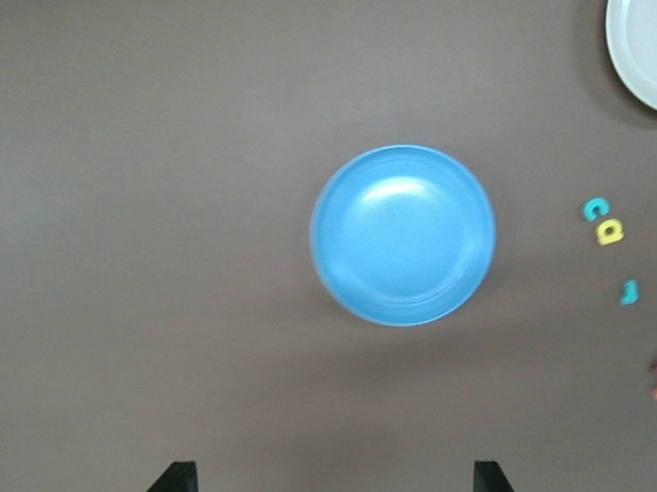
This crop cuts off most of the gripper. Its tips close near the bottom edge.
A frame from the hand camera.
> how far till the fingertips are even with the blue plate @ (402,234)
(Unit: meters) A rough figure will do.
Estimated 0.37 m.
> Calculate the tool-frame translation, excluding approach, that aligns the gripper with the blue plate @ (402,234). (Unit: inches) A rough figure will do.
Shift 2 in to the right and 4 in up.
